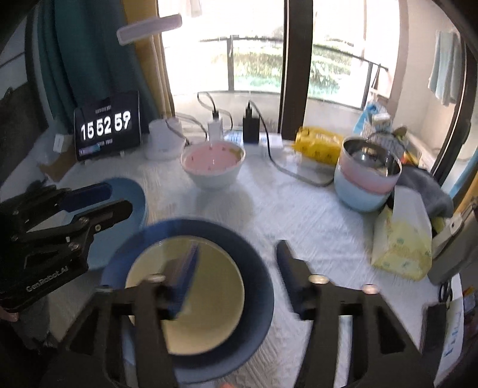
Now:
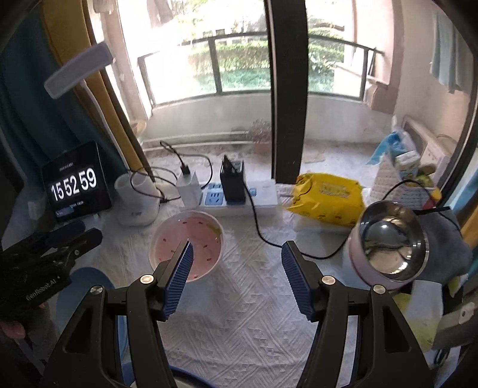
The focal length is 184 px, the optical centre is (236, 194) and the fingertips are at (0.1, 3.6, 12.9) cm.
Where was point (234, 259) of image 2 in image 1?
[247, 179]
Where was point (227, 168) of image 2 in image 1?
[248, 114]
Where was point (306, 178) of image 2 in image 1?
[305, 129]
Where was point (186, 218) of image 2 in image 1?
[212, 144]
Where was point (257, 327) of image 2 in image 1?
[267, 226]
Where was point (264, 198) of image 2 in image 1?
[273, 143]
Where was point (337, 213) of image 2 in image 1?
[328, 152]
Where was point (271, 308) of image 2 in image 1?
[279, 213]
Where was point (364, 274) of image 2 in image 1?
[351, 174]
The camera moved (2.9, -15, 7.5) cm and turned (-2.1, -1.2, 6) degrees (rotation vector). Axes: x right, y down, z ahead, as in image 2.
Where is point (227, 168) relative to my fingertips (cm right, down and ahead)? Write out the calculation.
Match in image 1: (248, 114)
Lens distortion: too large to triangulate
Estimated depth: about 28.7 cm
Right of the camera = (x - centre x) * depth / focal length = (227 - 236) * 28.7 / 184 = -1.4 cm
Down from the camera = (y - centre y) * depth / focal length = (168 - 194) * 28.7 / 184 = -4.1 cm
From the fingertips = (right, down, depth) - fingertips = (-1.4, -4.1, 28.7) - (0.1, 3.6, 12.9) = (-1.5, -7.7, 15.8) cm
Between the fingers? no
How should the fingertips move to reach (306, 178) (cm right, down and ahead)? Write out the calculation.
Match in image 1: (305, 129)
Lens distortion: too large to triangulate
Estimated depth: about 29.4 cm
Right of the camera: about 11.8 cm
Down from the camera: about -2.8 cm
From the fingertips = (right, down, depth) - fingertips = (11.8, -2.8, 29.4) - (0.1, 3.6, 12.9) = (11.7, -6.4, 16.5) cm
Between the fingers? no
